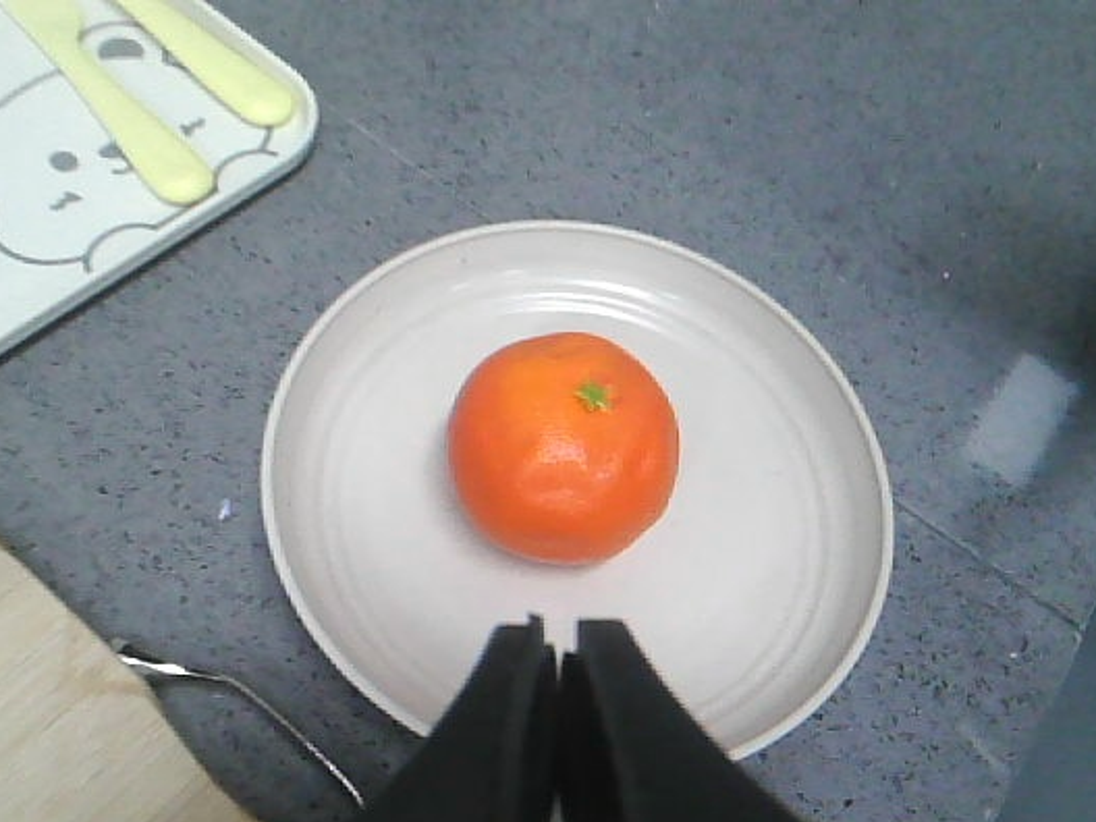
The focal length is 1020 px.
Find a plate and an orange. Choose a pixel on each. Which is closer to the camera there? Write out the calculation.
Plate: pixel (372, 563), depth ≈ 31.9 cm
Orange: pixel (561, 447), depth ≈ 29.0 cm
Comparison: 29.0 < 31.9
Closer to the camera: orange
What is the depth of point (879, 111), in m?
0.47
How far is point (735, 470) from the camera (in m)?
0.36
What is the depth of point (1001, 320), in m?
0.41
